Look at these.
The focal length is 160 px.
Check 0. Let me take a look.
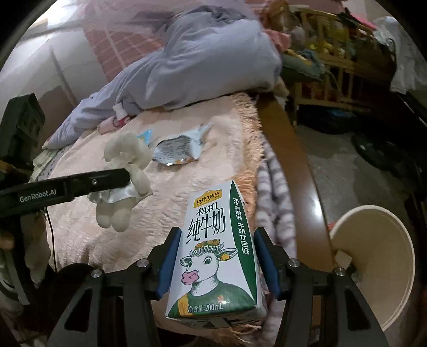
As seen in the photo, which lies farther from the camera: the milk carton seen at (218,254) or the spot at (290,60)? the spot at (290,60)
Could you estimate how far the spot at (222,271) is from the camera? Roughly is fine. 8 centimeters
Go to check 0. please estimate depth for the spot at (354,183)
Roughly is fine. 63 centimeters
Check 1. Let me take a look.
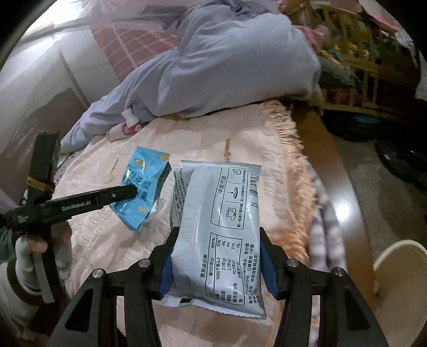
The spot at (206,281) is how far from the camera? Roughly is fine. 8 centimeters
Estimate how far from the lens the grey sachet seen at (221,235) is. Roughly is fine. 10 centimeters
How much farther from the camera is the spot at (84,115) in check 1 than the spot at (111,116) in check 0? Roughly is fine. 25 centimeters
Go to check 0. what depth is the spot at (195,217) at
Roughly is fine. 12 centimeters
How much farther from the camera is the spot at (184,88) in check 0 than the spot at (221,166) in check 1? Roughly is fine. 21 centimeters
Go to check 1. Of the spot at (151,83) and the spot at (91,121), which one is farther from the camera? the spot at (91,121)
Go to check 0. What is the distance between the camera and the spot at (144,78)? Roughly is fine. 39 centimeters
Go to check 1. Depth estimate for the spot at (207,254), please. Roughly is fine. 9 centimeters
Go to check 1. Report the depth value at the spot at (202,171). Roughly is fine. 13 centimeters
